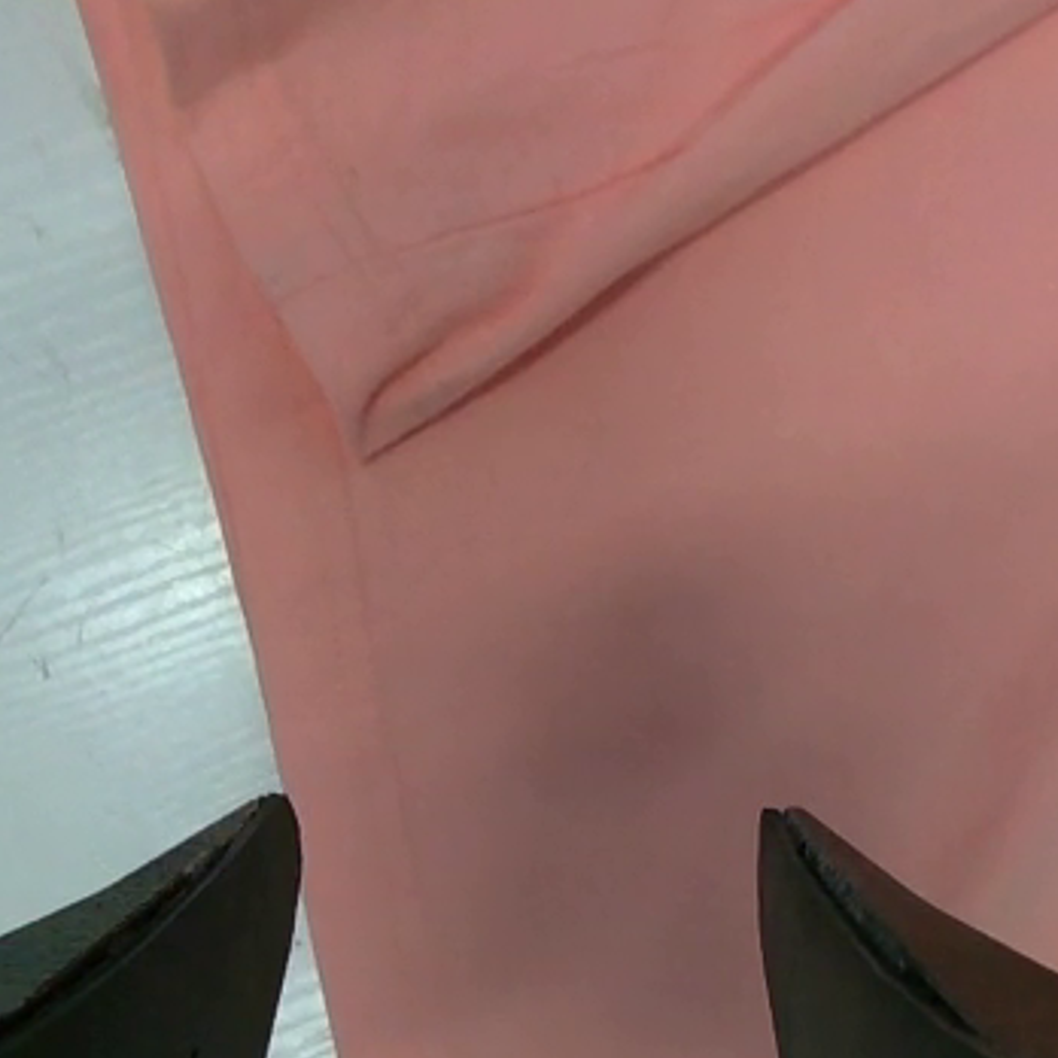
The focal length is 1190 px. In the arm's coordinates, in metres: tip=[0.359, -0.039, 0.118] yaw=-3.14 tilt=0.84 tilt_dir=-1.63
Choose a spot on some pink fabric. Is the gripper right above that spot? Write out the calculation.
Pink fabric: at (962, 387)
Going straight down, the gripper lands at: (513, 745)
Offset right in the picture ≈ 0.096 m
Offset up in the picture ≈ 0.079 m
Picture right, in the arm's axes = (cos(yaw), sin(yaw)) = (cos(-3.14), sin(-3.14)) = (-1.000, -0.002)
Picture up, in the arm's axes = (-sin(yaw), cos(yaw)) = (0.002, -1.000)
Move = offset right · picture right + offset up · picture up = 0.096 · (-1.000, -0.002) + 0.079 · (0.002, -1.000) = (-0.096, -0.079) m
New position = tip + move = (0.359, -0.039) + (-0.096, -0.079) = (0.263, -0.118) m
Distance to move = √((-0.096)² + (-0.079)²) = 0.124 m
Lined up (within 0.02 m)? 0.124 ≥ 0.02, so no
